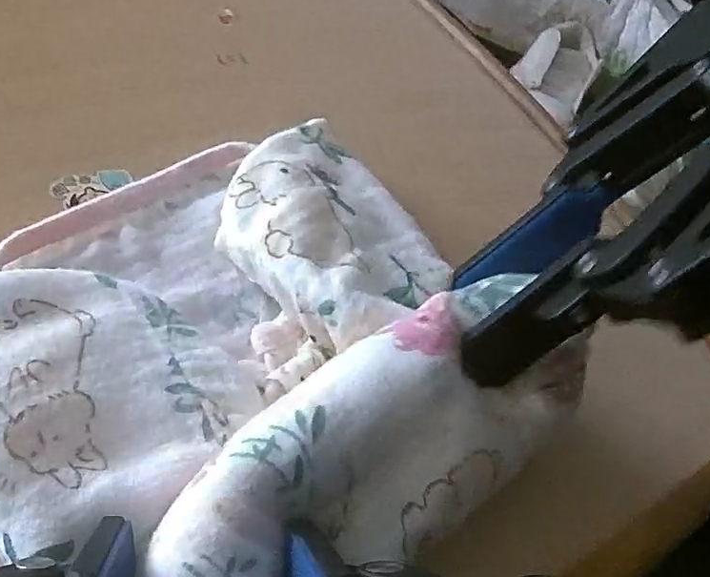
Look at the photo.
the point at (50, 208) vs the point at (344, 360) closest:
point at (344, 360)
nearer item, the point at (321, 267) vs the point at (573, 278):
point at (573, 278)
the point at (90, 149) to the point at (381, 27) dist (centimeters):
19.8
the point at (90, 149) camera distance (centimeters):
25.2
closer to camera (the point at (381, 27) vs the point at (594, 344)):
point at (594, 344)
